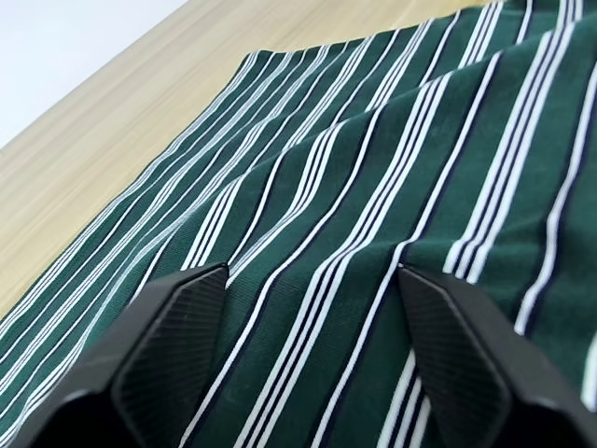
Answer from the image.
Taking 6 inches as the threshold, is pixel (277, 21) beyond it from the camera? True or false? True.
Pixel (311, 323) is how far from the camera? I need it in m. 0.099 meters.
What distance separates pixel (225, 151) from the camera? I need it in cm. 19.9 centimeters.
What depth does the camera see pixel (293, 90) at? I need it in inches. 8.3 inches.
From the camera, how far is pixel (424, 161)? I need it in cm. 11.1 centimeters.
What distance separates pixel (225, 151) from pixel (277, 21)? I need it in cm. 21.7 centimeters.
